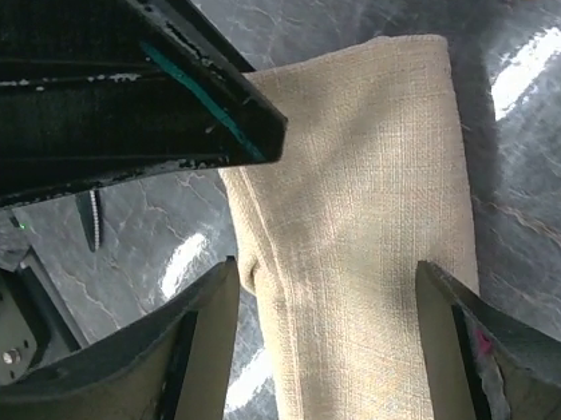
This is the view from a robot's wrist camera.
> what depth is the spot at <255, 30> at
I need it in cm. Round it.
21 centimetres
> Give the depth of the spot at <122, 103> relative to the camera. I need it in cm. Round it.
11 centimetres
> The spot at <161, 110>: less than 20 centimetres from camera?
Yes
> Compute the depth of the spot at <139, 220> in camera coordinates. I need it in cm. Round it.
27 centimetres
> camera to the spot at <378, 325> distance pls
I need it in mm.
166 millimetres
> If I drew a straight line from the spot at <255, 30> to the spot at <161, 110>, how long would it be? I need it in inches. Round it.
4 inches
